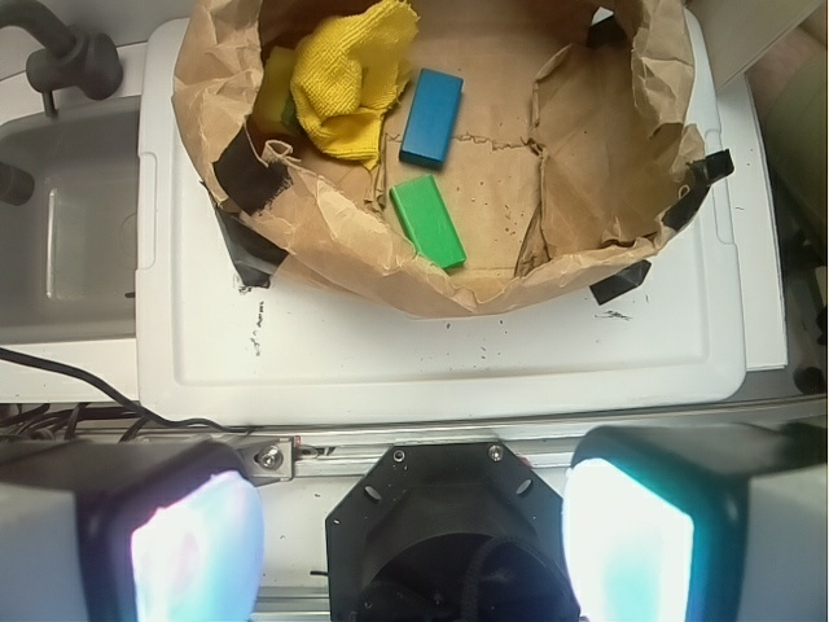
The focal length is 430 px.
### the move from the green block at x=419, y=201 to the blue block at x=433, y=115 in camera left/right, up/down, forward/back?
A: right by 0.9 cm, up by 5.6 cm, forward by 0.2 cm
B: right by 0.9 cm, down by 5.6 cm, forward by 0.2 cm
A

### Is the blue block at x=433, y=115 narrow enough for gripper fingers that max out at 4 cm?
A: Yes
B: No
A

